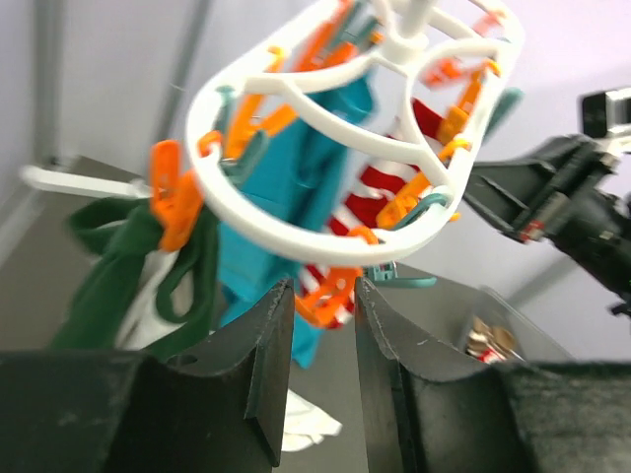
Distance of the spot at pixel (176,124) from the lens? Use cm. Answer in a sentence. The spot at pixel (176,124) sits 67.2 cm from the camera.
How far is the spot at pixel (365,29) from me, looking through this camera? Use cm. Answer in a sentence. The range from the camera to the spot at pixel (365,29) is 22.2 cm.
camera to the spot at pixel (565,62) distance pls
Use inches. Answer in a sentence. From the viewpoint of this photo, the spot at pixel (565,62) is 26.1 in away.
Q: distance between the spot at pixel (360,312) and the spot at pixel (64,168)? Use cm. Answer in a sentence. distance from the spot at pixel (360,312) to the spot at pixel (64,168) is roughly 76.7 cm
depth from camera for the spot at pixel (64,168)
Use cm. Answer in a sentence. The spot at pixel (64,168) appears at a camera distance of 69.6 cm.
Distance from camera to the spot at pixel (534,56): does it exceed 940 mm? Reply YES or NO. NO
